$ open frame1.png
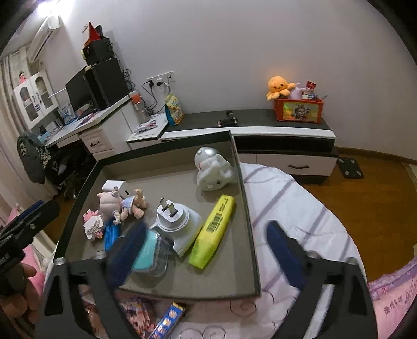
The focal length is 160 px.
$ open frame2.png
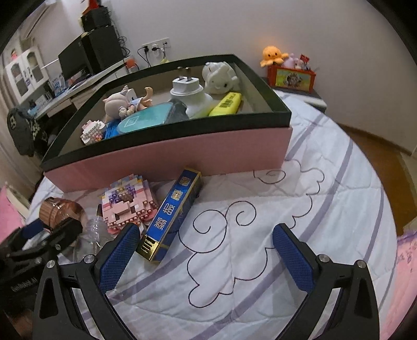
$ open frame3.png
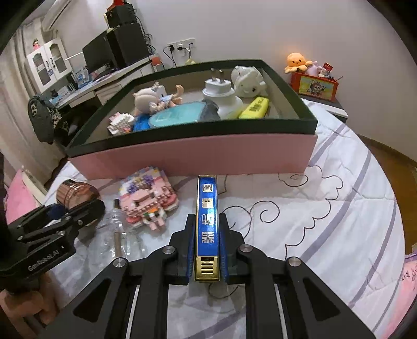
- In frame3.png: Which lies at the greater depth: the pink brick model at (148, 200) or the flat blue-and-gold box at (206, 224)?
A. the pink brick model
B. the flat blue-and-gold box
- A
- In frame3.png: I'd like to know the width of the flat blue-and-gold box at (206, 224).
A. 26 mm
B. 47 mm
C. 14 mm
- C
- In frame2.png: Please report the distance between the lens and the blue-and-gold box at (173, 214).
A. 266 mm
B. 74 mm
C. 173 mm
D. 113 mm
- D
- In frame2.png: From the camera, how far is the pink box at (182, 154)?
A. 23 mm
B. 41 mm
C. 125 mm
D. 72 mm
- C
